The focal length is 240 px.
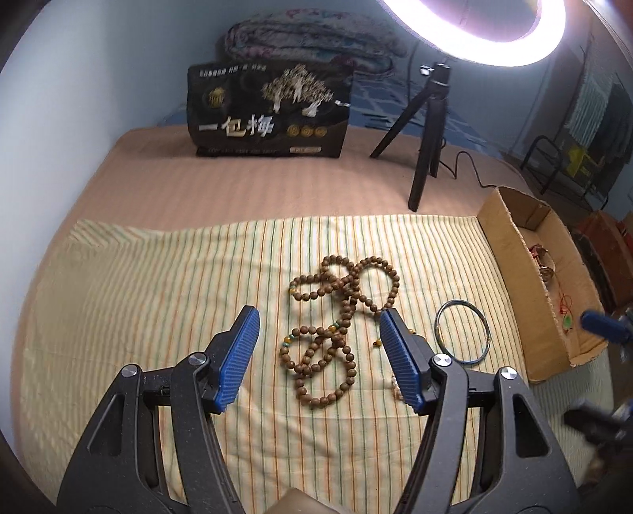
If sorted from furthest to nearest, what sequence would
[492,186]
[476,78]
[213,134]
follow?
1. [476,78]
2. [492,186]
3. [213,134]

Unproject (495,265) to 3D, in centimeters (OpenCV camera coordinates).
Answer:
(23.3, 2.0, 25.7)

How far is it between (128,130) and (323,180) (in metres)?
0.46

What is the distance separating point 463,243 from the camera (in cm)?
27.5

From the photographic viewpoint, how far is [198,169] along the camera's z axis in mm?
314

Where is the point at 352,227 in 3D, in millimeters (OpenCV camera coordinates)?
(39, -24, 267)

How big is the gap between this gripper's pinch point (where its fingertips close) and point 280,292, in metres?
0.09

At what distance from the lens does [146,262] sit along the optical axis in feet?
0.68

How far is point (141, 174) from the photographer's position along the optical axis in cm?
29.8

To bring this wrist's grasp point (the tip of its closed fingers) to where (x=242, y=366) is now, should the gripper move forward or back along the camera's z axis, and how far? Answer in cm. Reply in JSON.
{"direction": "back", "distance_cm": 4.6}

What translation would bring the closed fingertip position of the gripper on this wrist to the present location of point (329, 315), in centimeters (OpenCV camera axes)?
(1.0, 2.1, 7.2)

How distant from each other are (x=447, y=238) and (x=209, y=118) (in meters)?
0.36

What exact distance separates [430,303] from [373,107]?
61.8 cm

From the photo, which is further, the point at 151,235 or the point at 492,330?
the point at 151,235

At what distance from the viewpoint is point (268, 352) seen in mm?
177

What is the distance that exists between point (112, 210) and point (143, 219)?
0.229 feet

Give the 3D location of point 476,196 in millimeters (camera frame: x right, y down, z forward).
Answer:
(282, -95, 360)

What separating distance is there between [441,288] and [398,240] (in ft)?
0.23

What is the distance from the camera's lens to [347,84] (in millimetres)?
280

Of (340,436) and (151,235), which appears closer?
(340,436)

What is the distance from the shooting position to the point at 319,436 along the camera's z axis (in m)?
0.14

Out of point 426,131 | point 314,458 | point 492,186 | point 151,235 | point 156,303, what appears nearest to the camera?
point 314,458

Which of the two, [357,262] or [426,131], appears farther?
[426,131]

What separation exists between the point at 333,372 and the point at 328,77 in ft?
1.13

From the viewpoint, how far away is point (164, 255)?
21.5 centimetres

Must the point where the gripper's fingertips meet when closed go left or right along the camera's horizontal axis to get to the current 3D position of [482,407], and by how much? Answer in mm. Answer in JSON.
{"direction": "right", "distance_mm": 59}

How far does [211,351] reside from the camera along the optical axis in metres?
0.08
